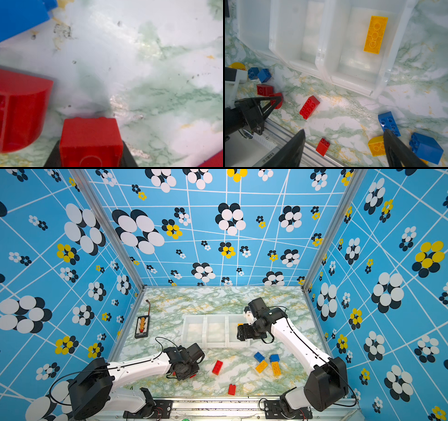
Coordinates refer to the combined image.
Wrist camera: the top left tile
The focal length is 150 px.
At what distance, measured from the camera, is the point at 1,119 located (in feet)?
0.233

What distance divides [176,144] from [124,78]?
0.073 metres

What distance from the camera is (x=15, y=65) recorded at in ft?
0.251

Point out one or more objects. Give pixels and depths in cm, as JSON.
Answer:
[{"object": "narrow red brick", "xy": [90, 161], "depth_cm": 8.3}]

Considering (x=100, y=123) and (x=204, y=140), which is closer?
(x=100, y=123)

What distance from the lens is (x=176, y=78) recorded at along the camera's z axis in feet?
0.351

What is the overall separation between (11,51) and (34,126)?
3.9cm

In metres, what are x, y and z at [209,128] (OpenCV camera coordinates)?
(0.074, 0.031, 0.135)

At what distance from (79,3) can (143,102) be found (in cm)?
7.2

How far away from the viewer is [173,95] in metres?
0.113

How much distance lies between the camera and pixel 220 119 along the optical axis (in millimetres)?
134

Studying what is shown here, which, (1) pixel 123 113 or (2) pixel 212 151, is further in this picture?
(2) pixel 212 151

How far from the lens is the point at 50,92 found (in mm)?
81

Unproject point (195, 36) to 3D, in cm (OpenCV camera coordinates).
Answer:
(5.0, -2.8, 9.7)

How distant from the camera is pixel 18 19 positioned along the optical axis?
0.055m

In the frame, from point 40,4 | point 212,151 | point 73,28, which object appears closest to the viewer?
point 40,4

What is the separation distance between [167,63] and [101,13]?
5.2cm

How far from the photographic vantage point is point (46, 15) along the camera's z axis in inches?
2.25
